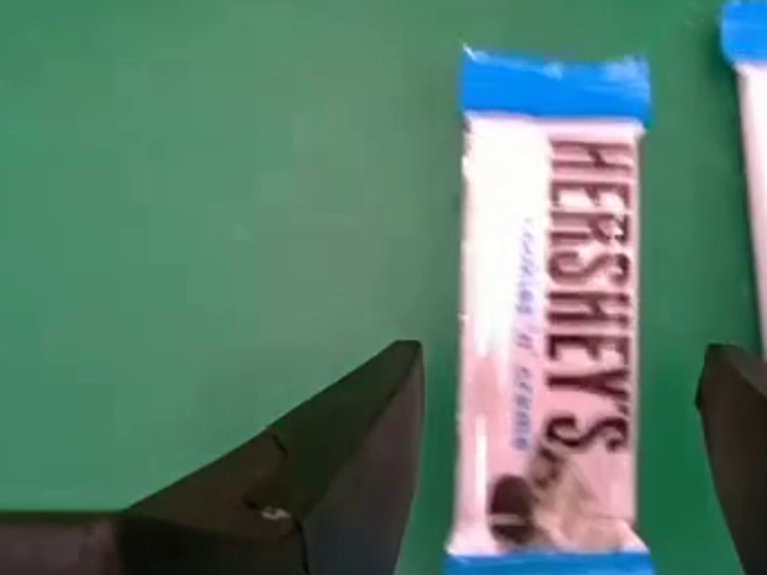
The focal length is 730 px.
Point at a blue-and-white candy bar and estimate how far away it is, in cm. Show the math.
Pixel: (553, 332)
Endpoints: (461, 336), (638, 336)
Span in pixels = 638 - 461 = 177 px
Actual span ≈ 2.8 cm
Depth = focal length · actual span / span in pixels = 730 · 2.8 / 177 = 11.5 cm
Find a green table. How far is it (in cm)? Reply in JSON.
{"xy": [92, 182], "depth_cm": 12.7}
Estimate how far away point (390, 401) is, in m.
0.09
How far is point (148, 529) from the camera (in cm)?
3.8
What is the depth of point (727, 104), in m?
0.13
